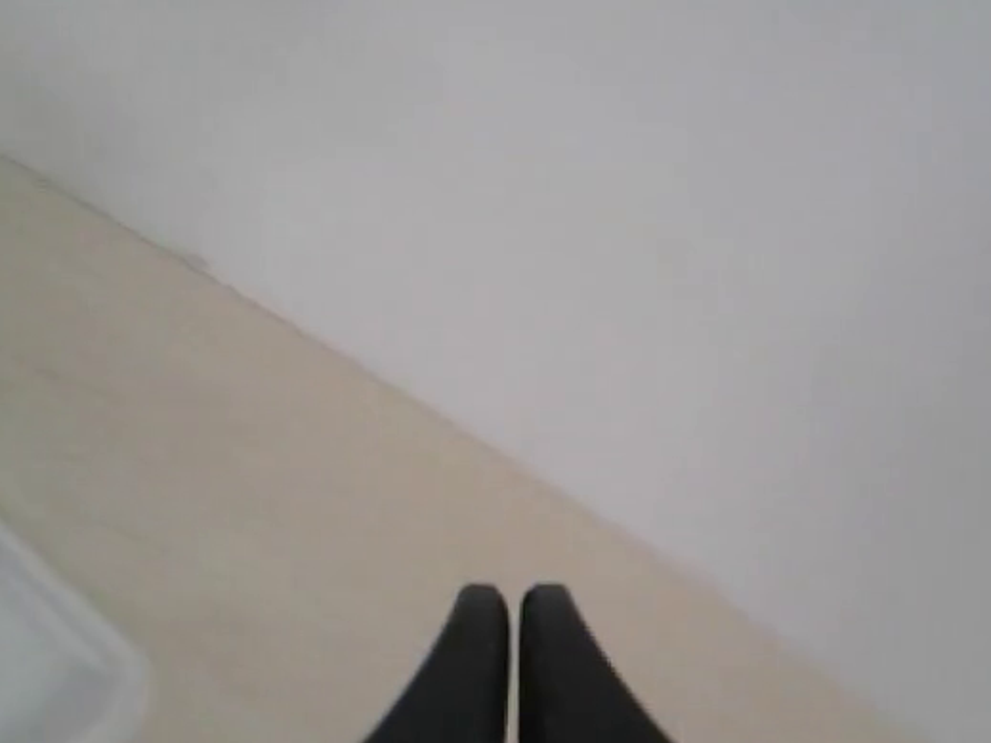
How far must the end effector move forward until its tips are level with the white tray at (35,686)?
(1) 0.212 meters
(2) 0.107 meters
(1)
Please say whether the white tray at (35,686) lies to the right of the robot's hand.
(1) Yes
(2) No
(2)
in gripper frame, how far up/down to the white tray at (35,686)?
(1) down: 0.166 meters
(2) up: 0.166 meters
(1)
